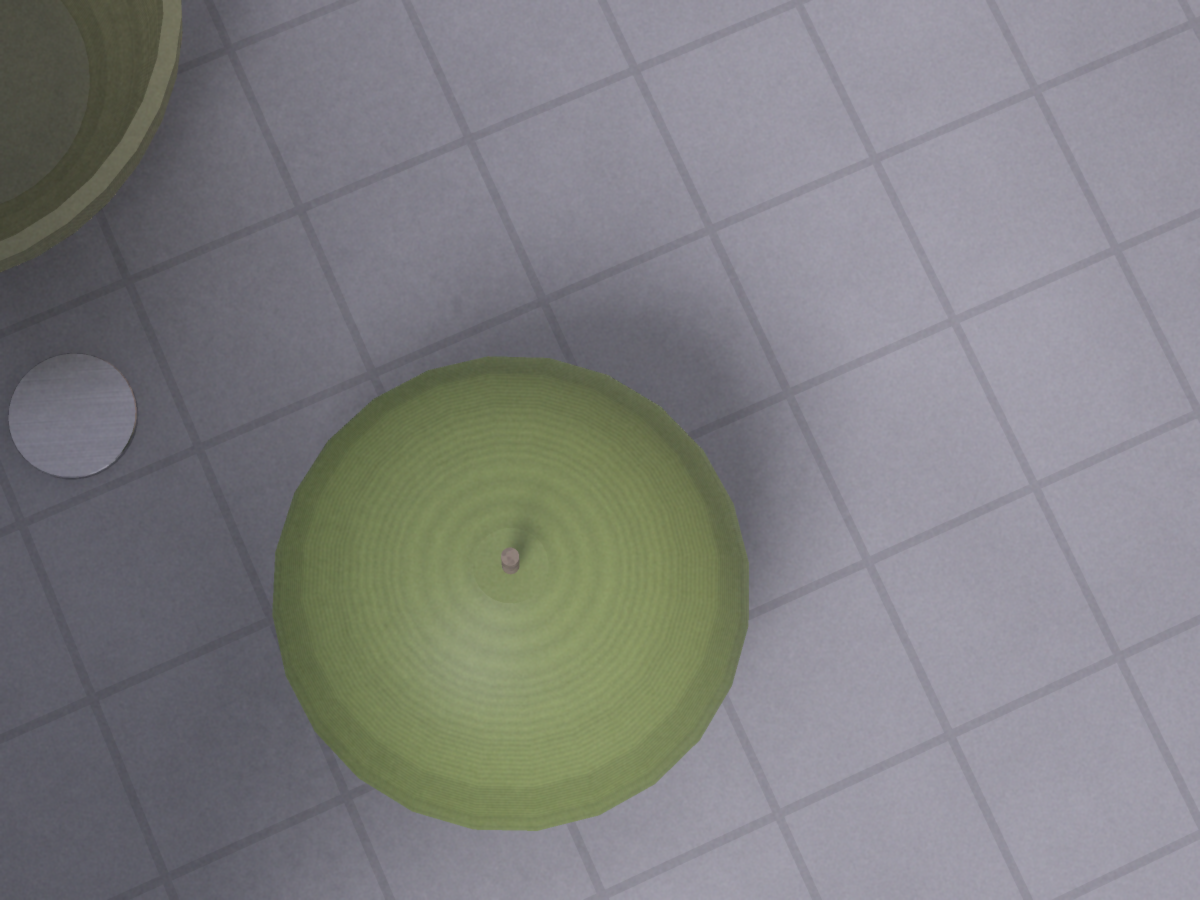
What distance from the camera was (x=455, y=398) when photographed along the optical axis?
30.1 centimetres

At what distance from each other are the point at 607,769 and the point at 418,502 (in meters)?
0.05

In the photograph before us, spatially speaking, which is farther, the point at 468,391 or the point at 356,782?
the point at 356,782

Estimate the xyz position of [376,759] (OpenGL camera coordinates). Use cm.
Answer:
(-3.3, -4.6, -29.8)

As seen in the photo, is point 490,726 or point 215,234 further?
point 215,234

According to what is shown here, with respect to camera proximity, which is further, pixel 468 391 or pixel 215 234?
pixel 215 234

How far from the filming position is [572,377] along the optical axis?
0.31m

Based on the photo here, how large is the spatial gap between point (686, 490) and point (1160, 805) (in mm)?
114

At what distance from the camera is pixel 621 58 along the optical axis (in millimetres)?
374

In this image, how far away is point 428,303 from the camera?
14.33 inches

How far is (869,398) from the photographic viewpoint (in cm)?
36.4

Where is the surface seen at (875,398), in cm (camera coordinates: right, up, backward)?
(5.0, 0.9, -36.4)

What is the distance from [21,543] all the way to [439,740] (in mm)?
104

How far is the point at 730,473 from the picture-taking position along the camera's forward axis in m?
0.36

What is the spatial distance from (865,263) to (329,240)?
9.8 centimetres

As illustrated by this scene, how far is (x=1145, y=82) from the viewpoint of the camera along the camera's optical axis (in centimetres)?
37.6

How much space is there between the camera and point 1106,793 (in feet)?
1.16

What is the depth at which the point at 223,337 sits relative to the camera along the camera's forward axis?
0.36 m

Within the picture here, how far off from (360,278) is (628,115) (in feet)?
0.19

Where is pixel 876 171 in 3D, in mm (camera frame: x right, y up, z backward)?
(51, 51, -371)

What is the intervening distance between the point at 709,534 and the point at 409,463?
0.05 meters
